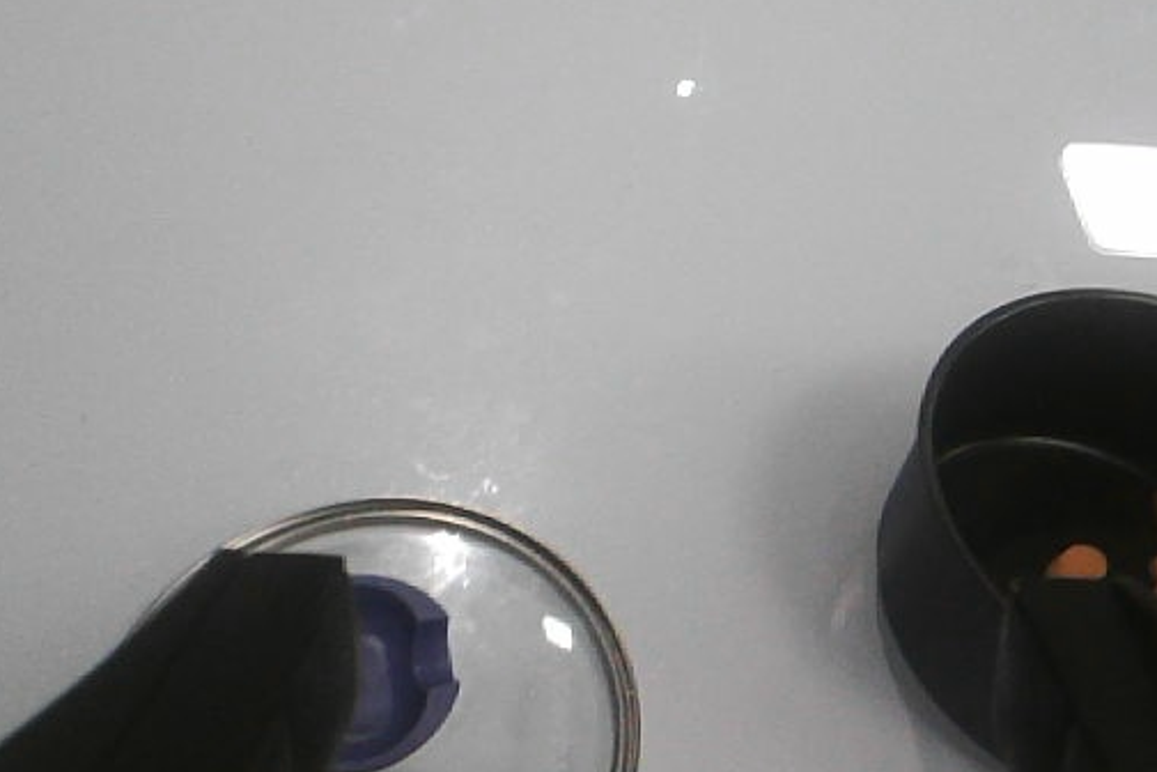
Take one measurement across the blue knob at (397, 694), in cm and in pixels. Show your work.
Physical span ≈ 5.2 cm
Edges: (389, 766), (410, 588)
Apparent span = √((410 - 389)² + (766 - 588)²) = 179 px
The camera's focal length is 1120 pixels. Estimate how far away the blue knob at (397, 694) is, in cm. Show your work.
Distance = focal length · physical span / apparent span = 1120 · 5.2 / 179 = 32.5 cm
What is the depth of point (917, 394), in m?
0.483
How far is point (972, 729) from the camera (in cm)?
38.4
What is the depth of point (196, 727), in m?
0.069
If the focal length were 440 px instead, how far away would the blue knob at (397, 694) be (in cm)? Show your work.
Distance = focal length · physical span / apparent span = 440 · 5.2 / 179 = 12.8 cm
